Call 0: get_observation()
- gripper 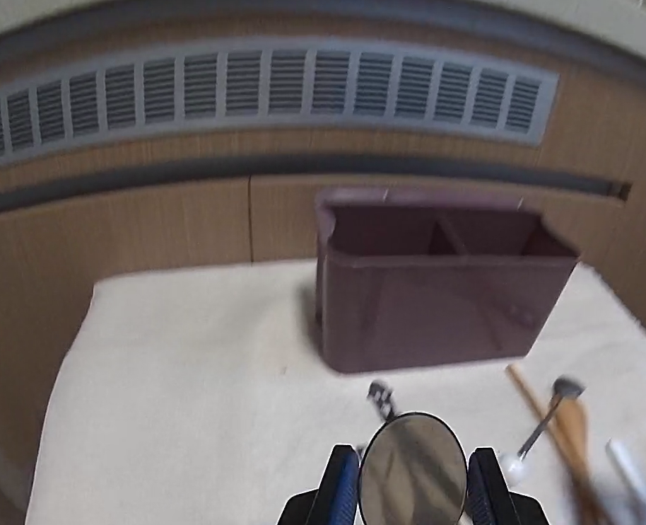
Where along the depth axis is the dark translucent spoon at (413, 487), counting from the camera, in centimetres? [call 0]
Approximately 11.3 cm
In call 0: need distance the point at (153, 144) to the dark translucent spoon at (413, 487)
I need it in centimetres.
Approximately 36.9 cm
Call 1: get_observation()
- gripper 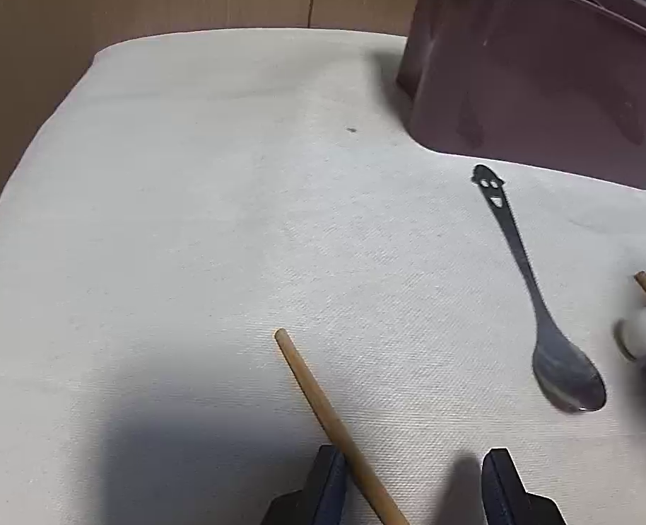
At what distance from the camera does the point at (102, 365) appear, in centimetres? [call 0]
Approximately 32.5 cm
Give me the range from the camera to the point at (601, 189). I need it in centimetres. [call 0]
Approximately 45.3 cm
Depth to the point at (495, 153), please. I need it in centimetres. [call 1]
Approximately 21.9 cm
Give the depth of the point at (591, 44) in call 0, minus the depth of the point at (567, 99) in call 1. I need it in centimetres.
16.8 cm
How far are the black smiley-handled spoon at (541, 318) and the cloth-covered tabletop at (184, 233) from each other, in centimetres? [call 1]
Approximately 15.0 cm
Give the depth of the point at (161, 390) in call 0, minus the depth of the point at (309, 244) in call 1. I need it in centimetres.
13.1 cm
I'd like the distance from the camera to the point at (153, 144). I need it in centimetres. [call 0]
Approximately 37.8 cm
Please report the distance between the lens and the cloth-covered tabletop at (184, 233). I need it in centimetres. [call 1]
Approximately 17.4 cm
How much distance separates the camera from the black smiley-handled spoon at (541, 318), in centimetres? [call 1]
Approximately 16.0 cm
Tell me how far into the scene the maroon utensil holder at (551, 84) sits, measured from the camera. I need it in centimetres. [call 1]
Approximately 17.6 cm
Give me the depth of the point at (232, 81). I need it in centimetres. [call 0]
Approximately 35.9 cm
